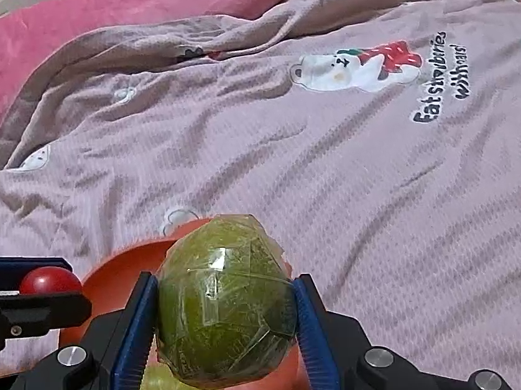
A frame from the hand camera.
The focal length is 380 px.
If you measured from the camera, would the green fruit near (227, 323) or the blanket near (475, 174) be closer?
the green fruit
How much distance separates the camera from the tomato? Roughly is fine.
166 millimetres
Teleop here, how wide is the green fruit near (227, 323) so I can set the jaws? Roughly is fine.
39 millimetres
